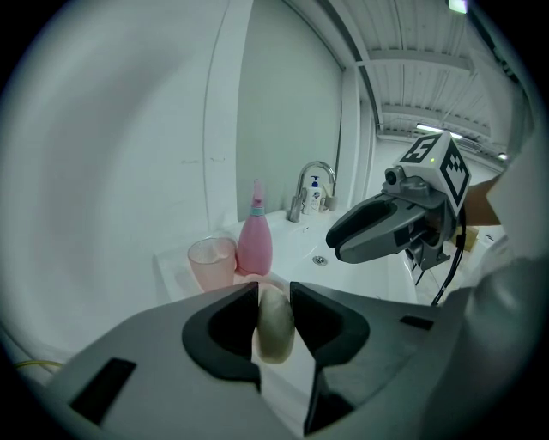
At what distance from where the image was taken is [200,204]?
0.317 m

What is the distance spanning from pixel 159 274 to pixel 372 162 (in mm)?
4154

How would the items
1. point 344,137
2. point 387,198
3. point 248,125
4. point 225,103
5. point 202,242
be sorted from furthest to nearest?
point 344,137 → point 248,125 → point 225,103 → point 202,242 → point 387,198

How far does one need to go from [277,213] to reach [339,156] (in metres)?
1.454

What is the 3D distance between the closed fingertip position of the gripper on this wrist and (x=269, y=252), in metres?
0.168

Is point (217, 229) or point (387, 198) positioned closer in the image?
point (387, 198)

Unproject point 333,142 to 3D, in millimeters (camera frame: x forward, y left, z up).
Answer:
(1201, -631, 844)

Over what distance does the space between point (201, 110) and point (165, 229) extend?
30.9 cm

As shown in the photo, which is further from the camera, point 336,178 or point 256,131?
point 336,178

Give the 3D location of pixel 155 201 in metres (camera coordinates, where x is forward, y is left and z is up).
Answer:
(0.236, 0.273, 0.044)

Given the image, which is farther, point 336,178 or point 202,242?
point 336,178

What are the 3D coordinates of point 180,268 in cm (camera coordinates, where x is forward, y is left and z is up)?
(23.9, 20.6, -10.5)

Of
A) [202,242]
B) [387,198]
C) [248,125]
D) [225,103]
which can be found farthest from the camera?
[248,125]

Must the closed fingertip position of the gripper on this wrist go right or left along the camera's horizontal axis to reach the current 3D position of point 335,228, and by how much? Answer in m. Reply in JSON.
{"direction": "right", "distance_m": 0.070}

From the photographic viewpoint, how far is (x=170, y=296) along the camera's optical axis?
0.178 metres

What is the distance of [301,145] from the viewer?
80.7cm

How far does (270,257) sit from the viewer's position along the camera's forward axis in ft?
0.931

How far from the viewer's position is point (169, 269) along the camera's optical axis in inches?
8.99

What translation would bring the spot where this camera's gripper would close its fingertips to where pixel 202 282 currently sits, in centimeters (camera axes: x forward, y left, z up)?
(7.7, 12.8, -4.8)

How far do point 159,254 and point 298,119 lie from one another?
3.250ft

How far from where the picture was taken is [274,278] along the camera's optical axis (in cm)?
27.6

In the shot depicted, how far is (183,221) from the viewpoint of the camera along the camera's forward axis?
11.60 inches

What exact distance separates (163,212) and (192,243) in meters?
0.111

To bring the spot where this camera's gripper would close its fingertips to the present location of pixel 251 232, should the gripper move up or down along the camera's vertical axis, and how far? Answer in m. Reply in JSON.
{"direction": "up", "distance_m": 0.031}

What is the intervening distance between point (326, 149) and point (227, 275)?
1326mm

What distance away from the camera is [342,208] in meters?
0.930

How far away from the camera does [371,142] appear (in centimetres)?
251.5
